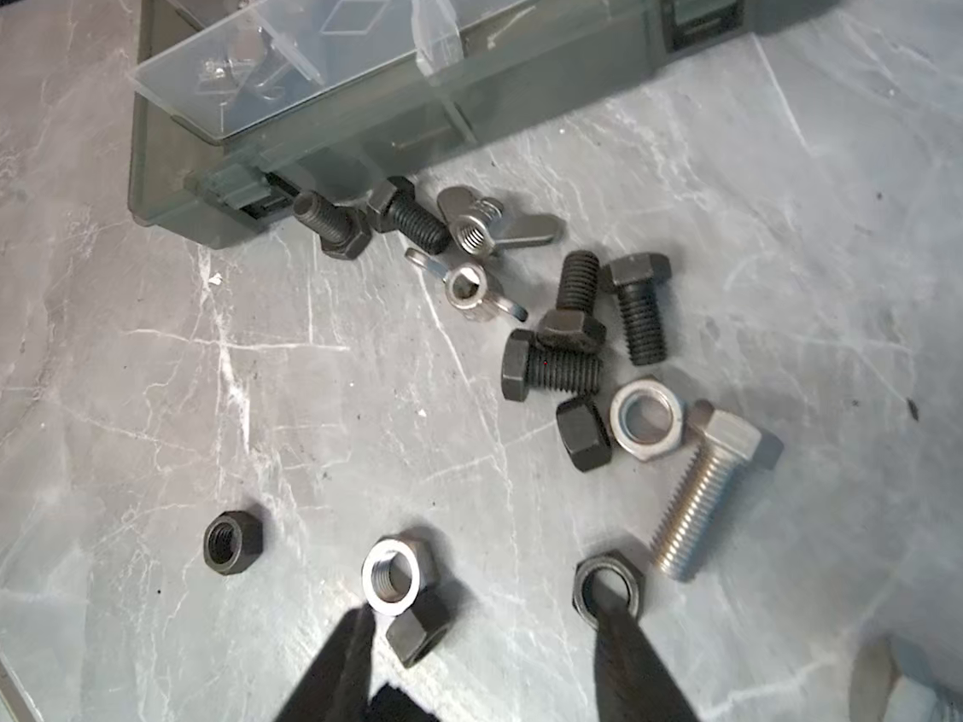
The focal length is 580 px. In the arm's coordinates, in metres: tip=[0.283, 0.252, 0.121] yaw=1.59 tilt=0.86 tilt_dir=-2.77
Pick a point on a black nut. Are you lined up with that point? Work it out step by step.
Black nut: pixel (608, 578)
Spot straight below the gripper: (592, 578)
Gap right in the image ≈ 0.003 m
Gap up in the image ≈ 0.000 m
Image right, in the arm's axes = (cos(yaw), sin(yaw)) = (cos(1.59), sin(1.59)) = (-0.019, 1.000)
Image up, in the arm's axes = (-sin(yaw), cos(yaw)) = (-1.000, -0.019)
Move = gap right × image right + gap up × image up = 0.003 × (-0.019, 1.000) + 0.000 × (-1.000, -0.019) = (0.000, 0.003) m
New position = tip + move = (0.283, 0.252) + (0.000, 0.003) = (0.283, 0.255) m
Distance to move = √(0.000² + 0.003²) = 0.003 m
Lined up (within 0.02 m)? 0.003 < 0.02, so yes
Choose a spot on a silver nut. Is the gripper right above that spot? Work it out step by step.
Silver nut: pixel (390, 573)
Spot straight below the gripper: (592, 578)
Gap right in the image ≈ -0.077 m
Gap up in the image ≈ -0.001 m
Image right, in the arm's axes = (cos(yaw), sin(yaw)) = (cos(1.59), sin(1.59)) = (-0.019, 1.000)
Image up, in the arm's axes = (-sin(yaw), cos(yaw)) = (-1.000, -0.019)
Move = gap right × image right + gap up × image up = -0.077 × (-0.019, 1.000) + (-0.001) × (-1.000, -0.019) = (0.002, -0.077) m
New position = tip + move = (0.283, 0.252) + (0.002, -0.077) = (0.285, 0.175) m
Distance to move = √(0.002² + (-0.077)²) = 0.077 m
Lined up (within 0.02 m)? 0.077 ≥ 0.02, so no
